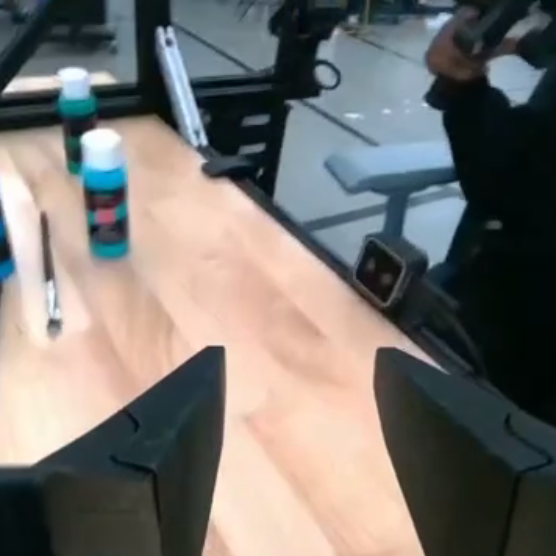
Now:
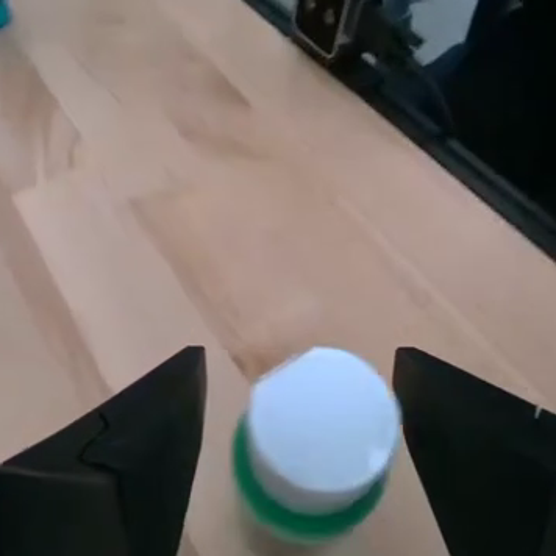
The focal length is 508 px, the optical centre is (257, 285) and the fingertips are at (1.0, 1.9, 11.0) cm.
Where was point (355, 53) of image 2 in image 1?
[403, 305]
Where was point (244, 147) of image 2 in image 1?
[327, 374]
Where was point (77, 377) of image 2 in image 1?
out of view
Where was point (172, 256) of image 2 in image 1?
[284, 467]
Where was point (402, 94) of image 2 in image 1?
[439, 337]
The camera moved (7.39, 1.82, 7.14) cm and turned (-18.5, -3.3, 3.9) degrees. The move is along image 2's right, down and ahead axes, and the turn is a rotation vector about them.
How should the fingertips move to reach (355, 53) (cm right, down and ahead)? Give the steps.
Match in image 1: (403, 305)
Lens distortion: small
Corrected for the turn = (403, 305) rotated by (18.5, 3.3, -3.9) degrees = (438, 124)
Shift in x = 438 - 355 = 83 px
Pixels from centre = 438 - 257 = 181 px
Depth = (focal length * move right - pixels from centre * move ahead) / shift = (508 * 7.39 - 181 * 7.14) / 83 = (3754.12 - 1292.34) / 83 = 2461.78 / 83 = 29.7 cm
Right of the camera = (x - centre x) * depth / focal length = (355 - 257) * 29.7 / 508 = 5.7 cm
Down from the camera = (y - centre y) * depth / focal length = (53 - 285) * 29.7 / 508 = -13.6 cm
Offset = (right, down, depth) - fingertips = (5.7, -13.6, 29.7) - (1.0, 1.9, 11.0) = (4.7, -15.5, 18.7) cm
Between the fingers? no
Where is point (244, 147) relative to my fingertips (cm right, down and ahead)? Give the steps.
Match in image 1: (327, 374)
Lens distortion: small
Corrected for the turn = (327, 374) rotated by (18.5, 3.3, -3.9) degrees = (357, 203)
Shift in x = 357 - 244 = 113 px
Pixels from centre = 357 - 257 = 100 px
Depth = (focal length * move right - pixels from centre * move ahead) / shift = (508 * 7.39 - 100 * 7.14) / 113 = (3754.12 - 714) / 113 = 3040.12 / 113 = 26.9 cm
Right of the camera = (x - centre x) * depth / focal length = (244 - 257) * 26.9 / 508 = -0.7 cm
Down from the camera = (y - centre y) * depth / focal length = (147 - 285) * 26.9 / 508 = -7.3 cm
Offset = (right, down, depth) - fingertips = (-0.7, -7.3, 26.9) - (1.0, 1.9, 11.0) = (-1.7, -9.2, 15.9) cm
Between the fingers? no
